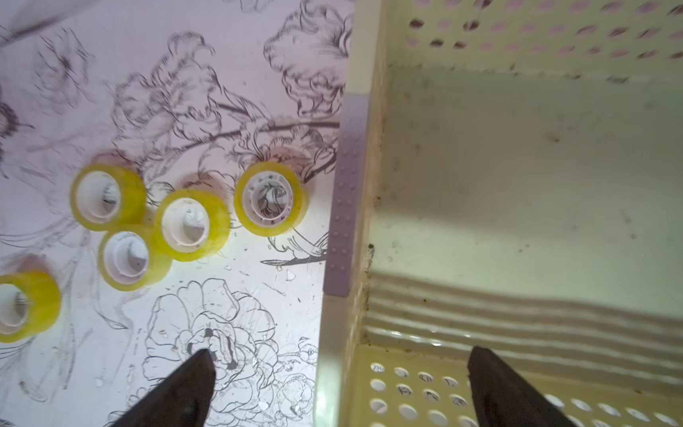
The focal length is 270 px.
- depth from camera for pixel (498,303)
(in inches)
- Somewhere near 7.1 in.
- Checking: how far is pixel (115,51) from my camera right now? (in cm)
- I'd say 21.8 cm.
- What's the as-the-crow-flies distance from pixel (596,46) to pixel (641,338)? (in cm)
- About 17.1 cm.
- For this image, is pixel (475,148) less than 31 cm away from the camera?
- yes
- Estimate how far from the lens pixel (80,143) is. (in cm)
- It's about 22.1 cm away.
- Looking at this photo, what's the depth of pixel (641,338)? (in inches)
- It's 6.7 in away.
